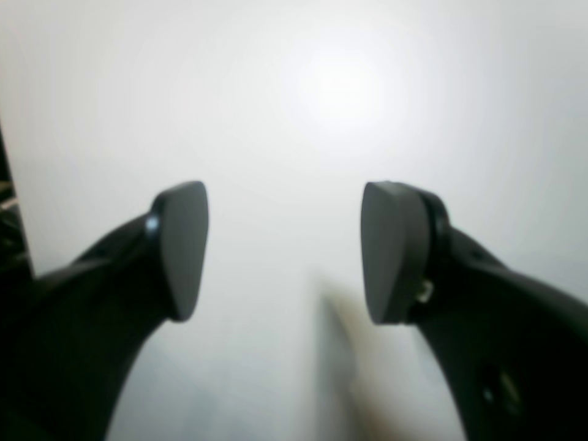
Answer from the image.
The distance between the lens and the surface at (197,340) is 24.4 centimeters.
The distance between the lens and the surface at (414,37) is 18.1 centimeters.
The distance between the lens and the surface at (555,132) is 15.2 centimeters.
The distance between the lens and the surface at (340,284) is 19.5 centimeters.
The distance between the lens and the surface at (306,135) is 20.8 centimeters.
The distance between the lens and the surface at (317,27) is 20.7 centimeters.
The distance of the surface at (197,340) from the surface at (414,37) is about 24.1 centimeters.
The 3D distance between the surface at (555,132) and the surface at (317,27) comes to 14.2 centimeters.
